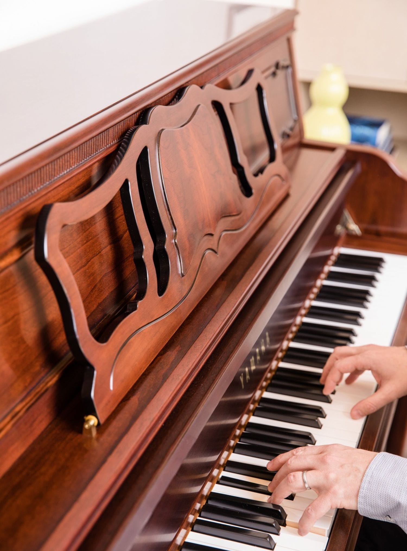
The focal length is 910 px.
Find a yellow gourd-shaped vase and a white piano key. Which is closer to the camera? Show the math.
Yellow gourd-shaped vase: pixel (328, 107), depth ≈ 232.1 cm
White piano key: pixel (304, 400), depth ≈ 126.6 cm
Compare the depths: 126.6 < 232.1
Closer: white piano key
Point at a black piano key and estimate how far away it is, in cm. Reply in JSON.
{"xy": [240, 518], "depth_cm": 104.4}
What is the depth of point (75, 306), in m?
0.888
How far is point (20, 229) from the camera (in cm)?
88.0
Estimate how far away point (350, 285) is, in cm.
158.6
